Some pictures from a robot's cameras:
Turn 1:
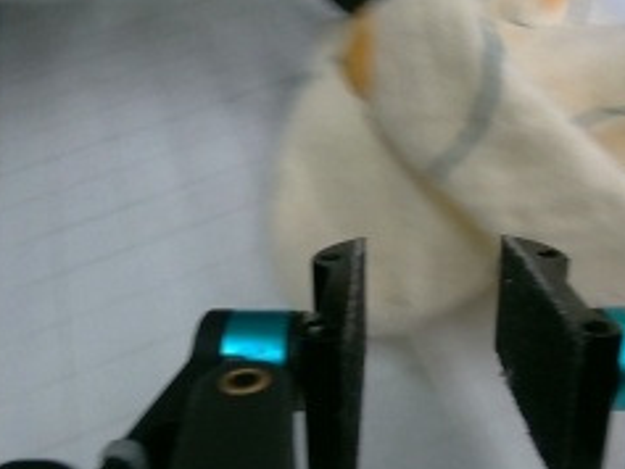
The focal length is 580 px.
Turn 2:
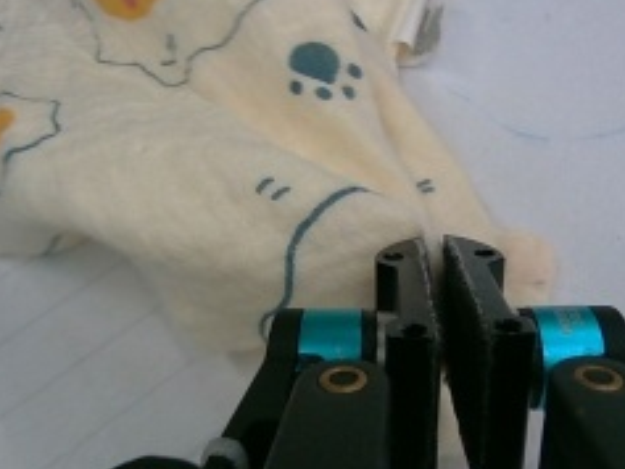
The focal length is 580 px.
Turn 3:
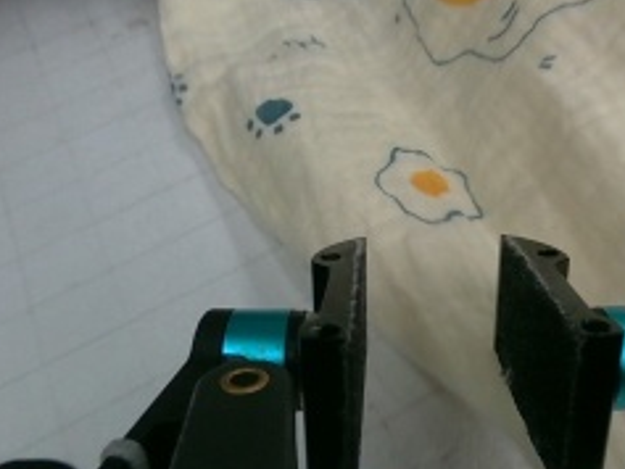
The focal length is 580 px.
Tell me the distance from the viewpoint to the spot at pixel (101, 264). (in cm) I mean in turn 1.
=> 19.6
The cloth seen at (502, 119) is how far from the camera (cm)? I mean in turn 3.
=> 16.2
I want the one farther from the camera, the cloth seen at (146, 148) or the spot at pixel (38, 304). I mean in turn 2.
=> spot at pixel (38, 304)
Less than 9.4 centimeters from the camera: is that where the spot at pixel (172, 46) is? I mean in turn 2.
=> No.
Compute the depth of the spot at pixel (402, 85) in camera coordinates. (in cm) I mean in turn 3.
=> 18.3
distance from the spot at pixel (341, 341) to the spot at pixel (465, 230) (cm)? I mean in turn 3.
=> 8.3
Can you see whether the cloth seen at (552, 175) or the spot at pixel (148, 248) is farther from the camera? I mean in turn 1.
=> spot at pixel (148, 248)
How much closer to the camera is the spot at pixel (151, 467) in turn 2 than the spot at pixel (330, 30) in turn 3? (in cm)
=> 14.7
